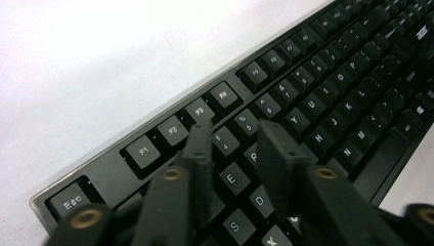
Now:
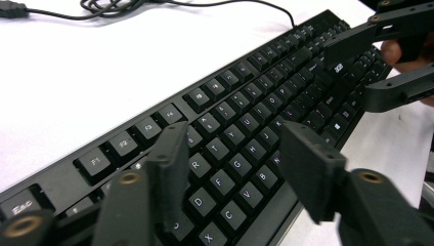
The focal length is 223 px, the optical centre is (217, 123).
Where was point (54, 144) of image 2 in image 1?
[97, 127]
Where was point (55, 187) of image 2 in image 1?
[104, 179]
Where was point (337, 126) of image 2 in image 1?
[420, 110]
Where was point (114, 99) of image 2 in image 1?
[156, 75]
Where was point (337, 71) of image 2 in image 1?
[419, 37]
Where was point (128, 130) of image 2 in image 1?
[177, 114]
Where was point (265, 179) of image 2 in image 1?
hidden
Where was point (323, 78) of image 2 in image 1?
[403, 47]
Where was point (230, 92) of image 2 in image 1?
[291, 67]
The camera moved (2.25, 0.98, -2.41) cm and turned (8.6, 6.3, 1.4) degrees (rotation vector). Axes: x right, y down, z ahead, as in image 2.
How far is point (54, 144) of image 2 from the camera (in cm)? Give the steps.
Same point in image 1: (97, 127)
Lens distortion: small
With the camera's turn undone = (97, 127) rotated by (-8.6, -6.3, -1.4) degrees = (62, 166)
Shift in y = 166 - 144 = 22 px
Pixels from centre = 166 - 123 = 43 px
Depth = (focal length × move down - pixels from centre × move ahead) / shift = (223 × 0.98 - 43 × (-2.41)) / 22 = (218.54 - (-103.63)) / 22 = 322.17 / 22 = 14.6 cm
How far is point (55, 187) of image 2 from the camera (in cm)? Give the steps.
Same point in image 1: (104, 179)
Lens distortion: small
With the camera's turn undone = (104, 179) rotated by (-8.6, -6.3, -1.4) degrees = (66, 225)
Shift in y = 225 - 187 = 38 px
Pixels from centre = 225 - 123 = 102 px
Depth = (focal length × move down - pixels from centre × move ahead) / shift = (223 × 0.98 - 102 × (-2.41)) / 38 = (218.54 - (-245.82)) / 38 = 464.36 / 38 = 12.2 cm
